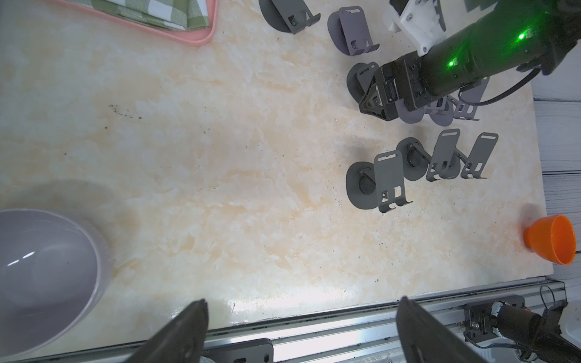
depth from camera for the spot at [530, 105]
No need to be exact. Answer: 58cm.
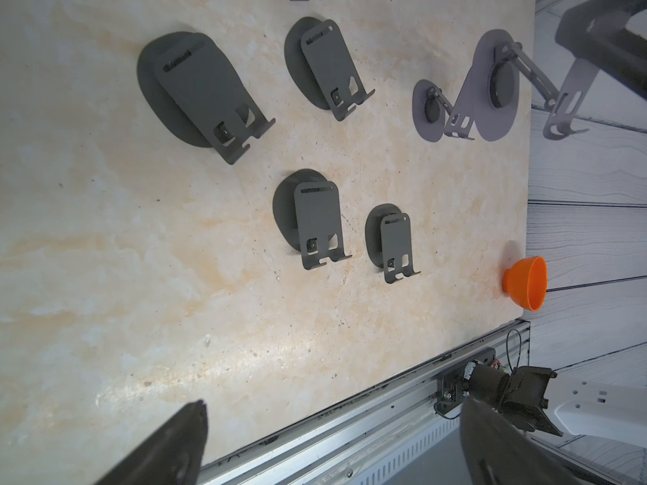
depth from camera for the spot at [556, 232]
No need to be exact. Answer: 64cm.
